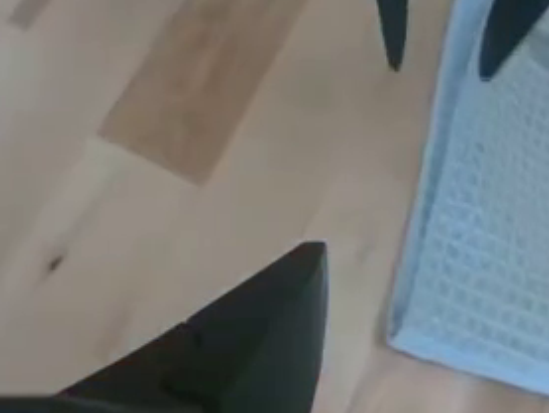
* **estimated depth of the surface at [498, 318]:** 26.4 centimetres
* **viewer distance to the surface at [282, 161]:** 27.0 centimetres
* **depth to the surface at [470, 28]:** 29.1 centimetres
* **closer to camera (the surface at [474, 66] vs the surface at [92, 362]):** the surface at [92, 362]
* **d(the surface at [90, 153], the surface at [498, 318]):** 17.8 centimetres
